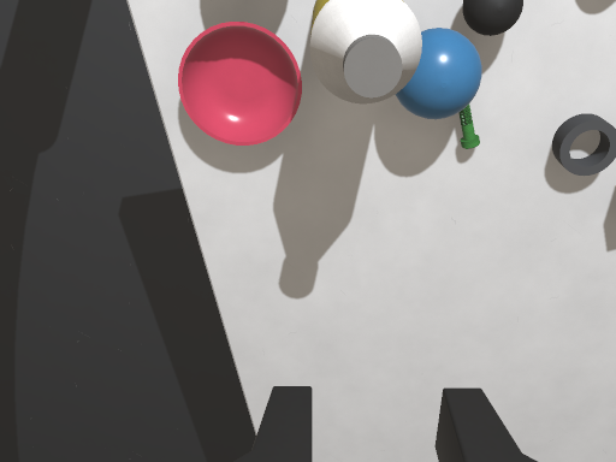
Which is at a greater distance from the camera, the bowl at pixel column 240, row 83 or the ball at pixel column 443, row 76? the bowl
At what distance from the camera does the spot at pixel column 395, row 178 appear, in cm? 52.7 centimeters
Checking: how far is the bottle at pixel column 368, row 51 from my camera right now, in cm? 30.2 centimeters
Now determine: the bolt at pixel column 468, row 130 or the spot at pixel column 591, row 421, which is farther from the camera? the spot at pixel column 591, row 421
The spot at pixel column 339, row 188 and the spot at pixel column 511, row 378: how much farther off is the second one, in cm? 9.6 centimeters
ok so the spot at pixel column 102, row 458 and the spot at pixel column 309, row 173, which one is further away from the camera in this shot the spot at pixel column 102, row 458
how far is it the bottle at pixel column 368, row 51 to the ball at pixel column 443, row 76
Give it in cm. 13.5 centimeters
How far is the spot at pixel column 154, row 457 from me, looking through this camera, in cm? 155.3 centimeters
